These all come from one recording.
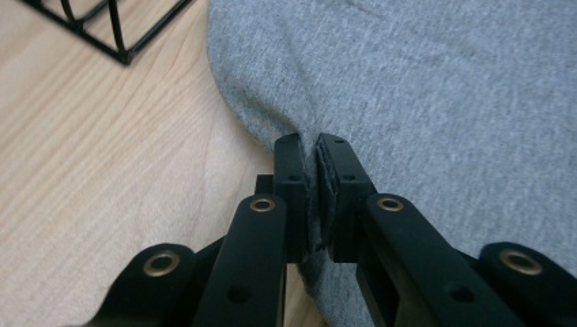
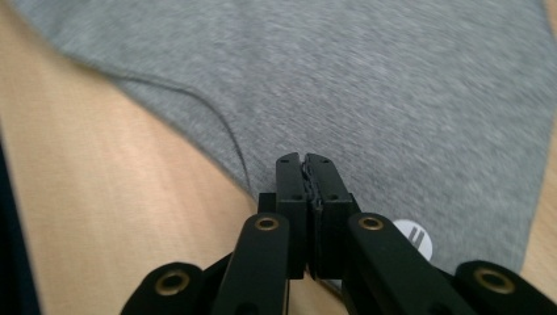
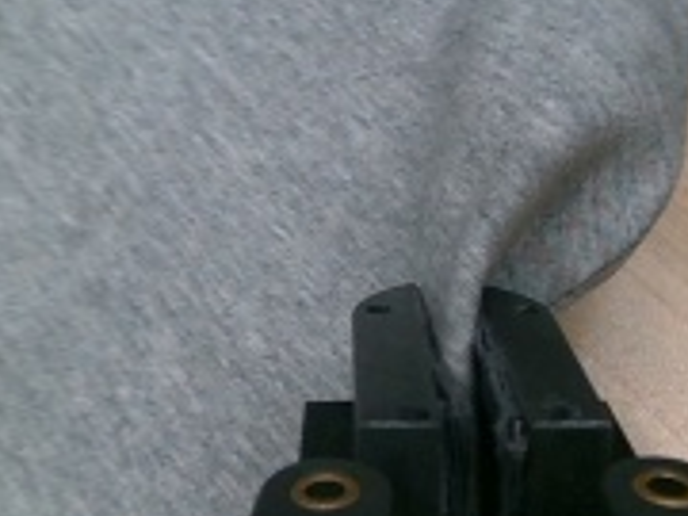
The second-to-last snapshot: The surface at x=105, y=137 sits 0.166 m from the camera.
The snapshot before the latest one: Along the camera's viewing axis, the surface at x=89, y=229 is 0.147 m out.
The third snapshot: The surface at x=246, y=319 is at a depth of 0.122 m.
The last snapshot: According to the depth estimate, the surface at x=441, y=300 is 0.101 m from the camera.
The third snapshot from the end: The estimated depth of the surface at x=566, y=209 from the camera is 0.103 m.
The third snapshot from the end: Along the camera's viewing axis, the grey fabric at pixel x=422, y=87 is 0.124 m out.
